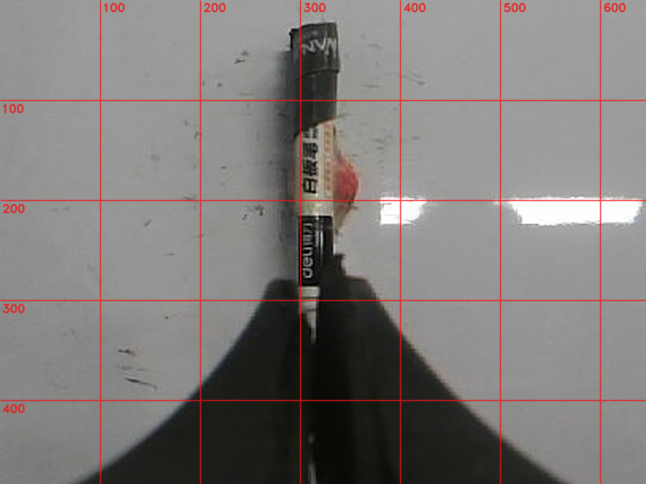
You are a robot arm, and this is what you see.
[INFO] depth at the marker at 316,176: 23 cm
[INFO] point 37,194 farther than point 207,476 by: 27 cm
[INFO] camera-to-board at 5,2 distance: 34 cm
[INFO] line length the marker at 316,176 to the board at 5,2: 20 cm
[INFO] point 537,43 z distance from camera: 34 cm
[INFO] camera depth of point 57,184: 34 cm
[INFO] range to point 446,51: 34 cm
